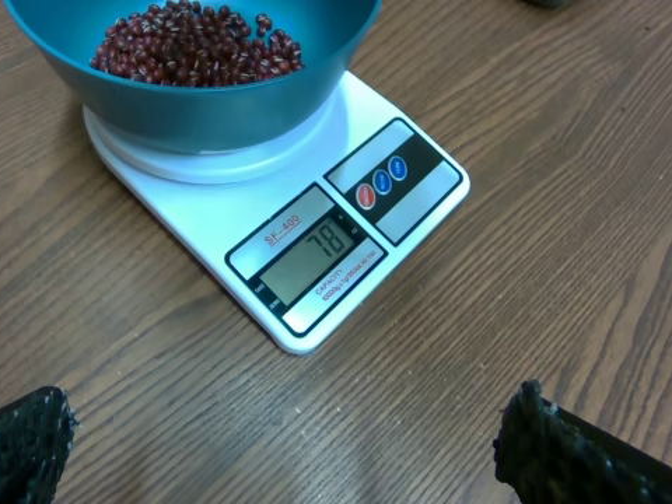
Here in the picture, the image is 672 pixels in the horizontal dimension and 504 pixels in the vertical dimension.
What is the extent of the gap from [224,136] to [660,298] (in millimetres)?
261

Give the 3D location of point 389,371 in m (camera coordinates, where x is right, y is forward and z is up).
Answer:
(0.026, 0.231, -0.060)

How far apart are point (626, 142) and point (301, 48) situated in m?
0.235

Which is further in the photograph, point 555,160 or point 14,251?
point 555,160

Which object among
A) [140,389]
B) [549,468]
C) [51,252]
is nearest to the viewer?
[549,468]

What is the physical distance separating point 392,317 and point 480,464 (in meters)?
0.080

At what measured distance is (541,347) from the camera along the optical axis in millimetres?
251

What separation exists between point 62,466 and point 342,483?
0.143 m

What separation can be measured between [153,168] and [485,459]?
215mm

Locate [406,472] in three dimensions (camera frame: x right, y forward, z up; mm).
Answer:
(32, 211, -101)

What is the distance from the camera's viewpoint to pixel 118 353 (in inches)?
8.31

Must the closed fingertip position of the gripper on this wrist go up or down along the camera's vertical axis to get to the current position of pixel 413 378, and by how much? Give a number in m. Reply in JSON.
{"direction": "down", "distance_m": 0.029}

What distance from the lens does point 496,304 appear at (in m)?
0.258

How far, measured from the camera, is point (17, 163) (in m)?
0.247

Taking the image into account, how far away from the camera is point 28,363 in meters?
0.202

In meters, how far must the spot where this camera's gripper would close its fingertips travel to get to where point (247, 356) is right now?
0.133

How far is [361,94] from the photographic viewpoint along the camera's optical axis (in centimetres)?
28.1

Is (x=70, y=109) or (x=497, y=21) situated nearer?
(x=70, y=109)

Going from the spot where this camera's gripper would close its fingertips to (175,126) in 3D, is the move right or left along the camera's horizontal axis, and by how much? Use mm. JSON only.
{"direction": "left", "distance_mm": 57}

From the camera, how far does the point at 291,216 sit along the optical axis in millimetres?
236

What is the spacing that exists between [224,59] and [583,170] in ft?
0.786

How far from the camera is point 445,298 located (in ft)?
0.836

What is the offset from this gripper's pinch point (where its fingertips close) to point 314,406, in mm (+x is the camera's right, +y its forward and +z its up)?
(-1, 122, -40)

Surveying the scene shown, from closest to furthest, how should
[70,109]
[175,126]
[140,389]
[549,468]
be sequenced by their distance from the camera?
[549,468], [175,126], [140,389], [70,109]

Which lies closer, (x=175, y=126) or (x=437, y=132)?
(x=175, y=126)

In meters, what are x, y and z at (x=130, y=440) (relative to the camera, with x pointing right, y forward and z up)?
(-0.092, 0.196, -0.085)

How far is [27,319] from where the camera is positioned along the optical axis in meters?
0.210
